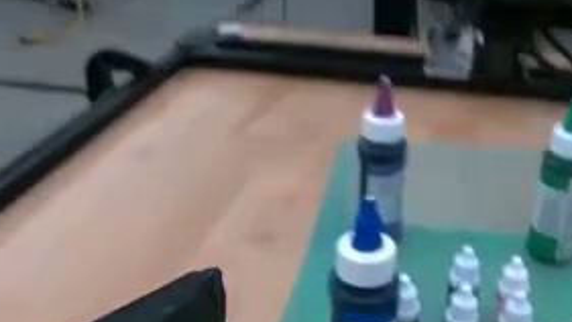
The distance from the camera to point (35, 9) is 360.3 cm.
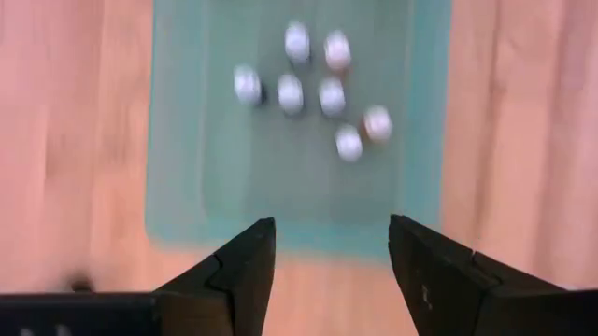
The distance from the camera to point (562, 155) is 23.3 cm.
